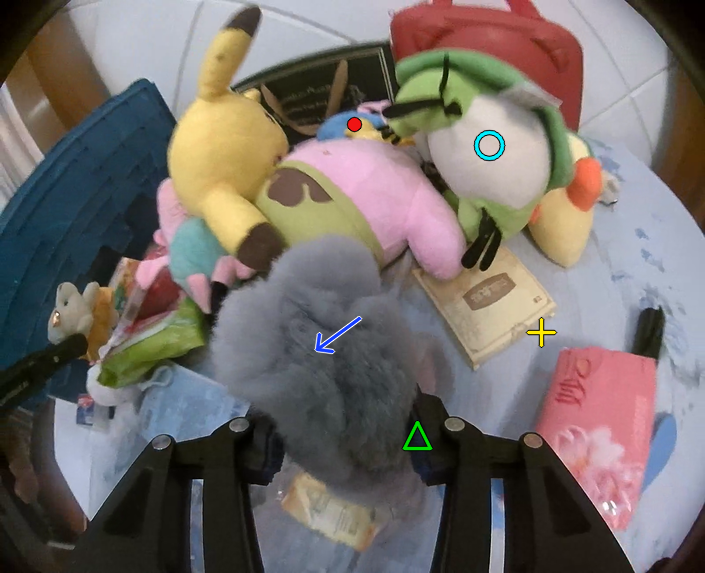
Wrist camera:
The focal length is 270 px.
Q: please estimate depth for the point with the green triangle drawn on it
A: 7.8 centimeters
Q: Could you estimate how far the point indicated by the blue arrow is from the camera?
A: 8.3 centimeters
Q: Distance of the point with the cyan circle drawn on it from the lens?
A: 12.2 centimeters
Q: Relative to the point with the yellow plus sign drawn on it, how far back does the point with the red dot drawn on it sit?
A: 8.8 centimeters
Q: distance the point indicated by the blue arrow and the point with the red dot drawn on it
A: 29.8 centimeters
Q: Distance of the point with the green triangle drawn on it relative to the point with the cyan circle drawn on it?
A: 15.2 centimeters
